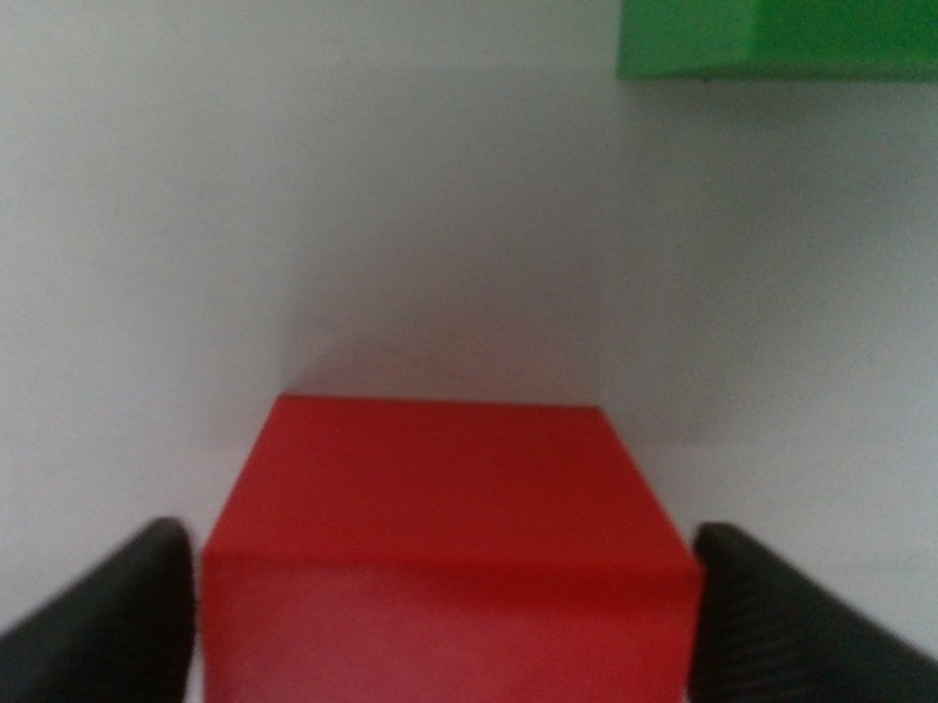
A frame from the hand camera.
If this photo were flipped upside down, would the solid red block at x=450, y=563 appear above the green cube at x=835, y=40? yes
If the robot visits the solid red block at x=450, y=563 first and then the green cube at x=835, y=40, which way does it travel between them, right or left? right
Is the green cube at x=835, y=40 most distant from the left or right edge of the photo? left
